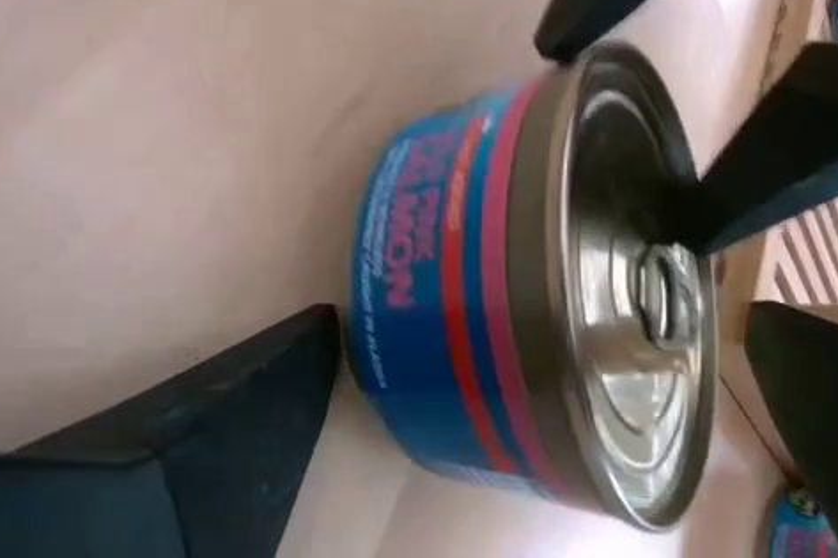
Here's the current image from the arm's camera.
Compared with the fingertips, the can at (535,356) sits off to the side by 0.3cm to the left.
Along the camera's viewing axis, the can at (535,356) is 8.3cm out.
